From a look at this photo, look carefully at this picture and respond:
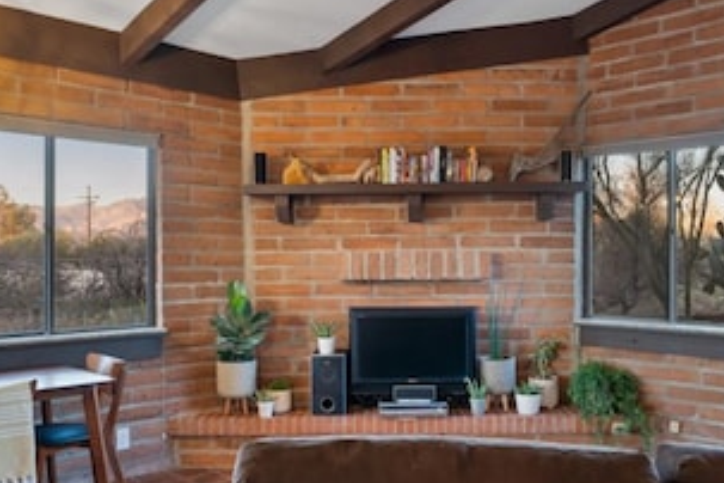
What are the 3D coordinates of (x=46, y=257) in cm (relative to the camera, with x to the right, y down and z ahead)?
(-173, 10, 400)

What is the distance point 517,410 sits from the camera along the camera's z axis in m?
4.15

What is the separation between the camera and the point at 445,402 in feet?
14.0

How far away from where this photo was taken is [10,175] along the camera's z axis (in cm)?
390

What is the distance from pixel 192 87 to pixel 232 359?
170 centimetres

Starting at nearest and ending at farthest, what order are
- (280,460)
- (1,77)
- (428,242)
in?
(280,460), (1,77), (428,242)

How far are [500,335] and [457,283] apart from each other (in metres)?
0.43

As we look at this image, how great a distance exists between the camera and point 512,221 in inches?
174

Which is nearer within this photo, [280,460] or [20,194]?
[280,460]

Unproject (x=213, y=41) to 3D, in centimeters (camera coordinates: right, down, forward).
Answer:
(-87, -119, 432)

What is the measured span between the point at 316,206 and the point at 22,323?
1807mm

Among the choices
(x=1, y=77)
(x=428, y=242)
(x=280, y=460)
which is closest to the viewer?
(x=280, y=460)

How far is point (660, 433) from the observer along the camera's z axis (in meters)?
3.95

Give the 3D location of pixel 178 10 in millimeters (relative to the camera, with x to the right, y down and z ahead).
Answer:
(-901, -1139, 3605)

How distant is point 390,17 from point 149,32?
1.31 m

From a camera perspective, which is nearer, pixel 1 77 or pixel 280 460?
pixel 280 460

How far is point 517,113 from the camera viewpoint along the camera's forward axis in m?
4.47

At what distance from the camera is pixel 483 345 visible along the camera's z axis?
14.4 feet

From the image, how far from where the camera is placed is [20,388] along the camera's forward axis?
2.90 metres

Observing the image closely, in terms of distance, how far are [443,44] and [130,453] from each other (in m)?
3.15

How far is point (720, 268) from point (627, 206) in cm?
67

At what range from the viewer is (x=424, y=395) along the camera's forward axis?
423 cm
